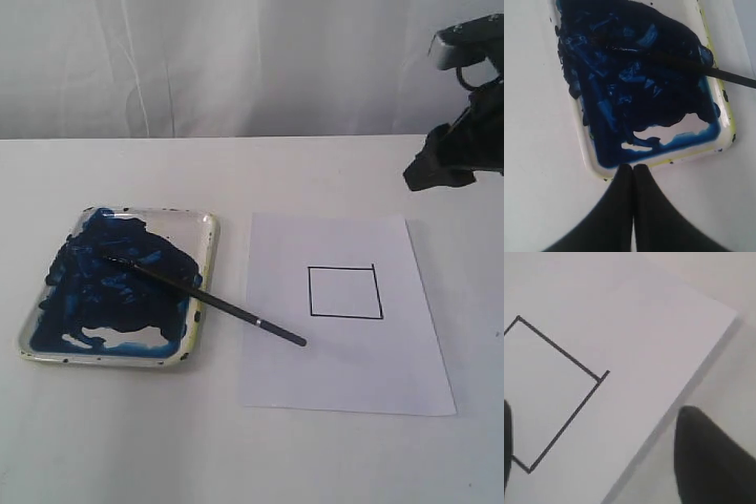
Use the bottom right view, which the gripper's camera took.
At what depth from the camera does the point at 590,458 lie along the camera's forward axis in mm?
282

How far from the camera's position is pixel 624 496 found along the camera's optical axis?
0.277m

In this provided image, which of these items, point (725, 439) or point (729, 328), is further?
point (729, 328)

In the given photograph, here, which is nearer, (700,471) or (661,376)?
(700,471)

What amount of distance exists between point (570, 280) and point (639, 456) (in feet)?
0.489

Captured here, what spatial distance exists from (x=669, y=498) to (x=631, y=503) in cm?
2.6

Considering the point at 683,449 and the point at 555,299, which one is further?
the point at 555,299

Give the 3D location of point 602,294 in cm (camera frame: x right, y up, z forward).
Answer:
(-2.2, 6.7, 31.7)

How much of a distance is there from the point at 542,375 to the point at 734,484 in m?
0.232

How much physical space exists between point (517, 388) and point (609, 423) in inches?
2.90

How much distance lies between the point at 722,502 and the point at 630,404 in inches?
8.13

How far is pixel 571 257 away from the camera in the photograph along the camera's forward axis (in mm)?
326

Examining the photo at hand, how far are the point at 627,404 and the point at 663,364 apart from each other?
0.041 m

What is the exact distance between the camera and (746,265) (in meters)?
0.329

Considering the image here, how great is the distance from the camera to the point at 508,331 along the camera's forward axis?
305 millimetres

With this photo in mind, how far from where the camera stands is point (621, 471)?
28.0 cm

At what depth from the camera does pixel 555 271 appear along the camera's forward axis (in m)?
0.322

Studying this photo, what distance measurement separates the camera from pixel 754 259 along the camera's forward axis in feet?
1.084

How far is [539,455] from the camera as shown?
28.2cm

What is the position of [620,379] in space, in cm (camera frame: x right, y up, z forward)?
(-0.7, -0.1, 29.8)

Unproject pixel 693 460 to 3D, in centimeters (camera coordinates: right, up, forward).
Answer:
(1.6, -2.1, 10.5)
